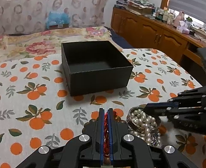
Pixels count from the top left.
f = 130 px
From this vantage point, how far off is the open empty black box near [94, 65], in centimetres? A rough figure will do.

about 34 cm

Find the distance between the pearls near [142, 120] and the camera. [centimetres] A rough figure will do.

about 19 cm

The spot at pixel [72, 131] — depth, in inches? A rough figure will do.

about 8 in

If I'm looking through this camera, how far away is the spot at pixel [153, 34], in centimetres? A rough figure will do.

about 149 cm

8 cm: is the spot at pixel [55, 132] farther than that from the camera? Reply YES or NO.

YES

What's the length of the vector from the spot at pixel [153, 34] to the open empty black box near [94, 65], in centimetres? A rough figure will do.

about 145 cm

